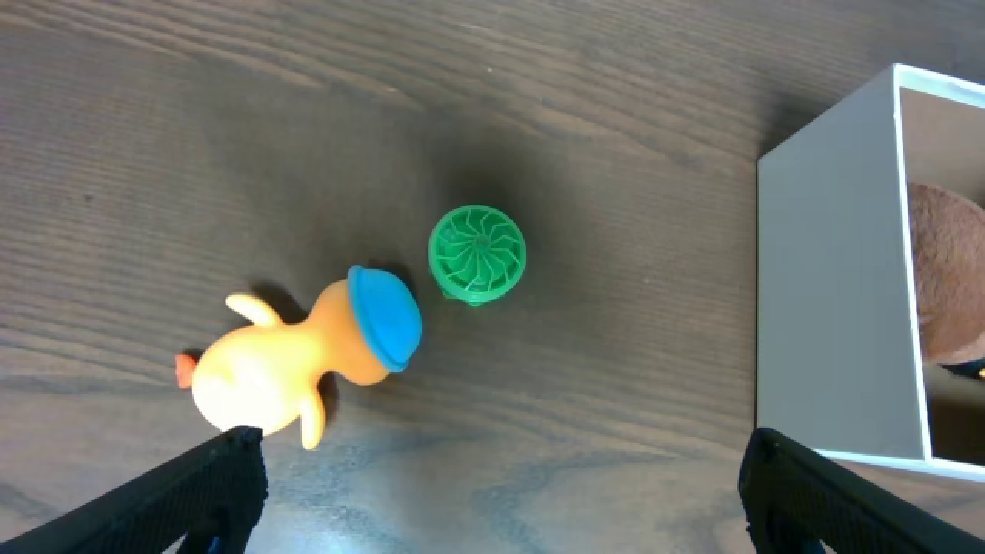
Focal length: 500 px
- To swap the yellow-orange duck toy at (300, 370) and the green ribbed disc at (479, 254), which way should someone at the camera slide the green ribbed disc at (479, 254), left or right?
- left
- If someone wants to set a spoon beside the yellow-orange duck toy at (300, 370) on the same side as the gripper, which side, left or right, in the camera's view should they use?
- right
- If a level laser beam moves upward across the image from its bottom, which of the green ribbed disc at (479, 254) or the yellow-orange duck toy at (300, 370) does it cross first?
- the yellow-orange duck toy
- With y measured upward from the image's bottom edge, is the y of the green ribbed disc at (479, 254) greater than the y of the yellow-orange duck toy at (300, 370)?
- yes
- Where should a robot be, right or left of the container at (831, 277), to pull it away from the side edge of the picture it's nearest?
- left
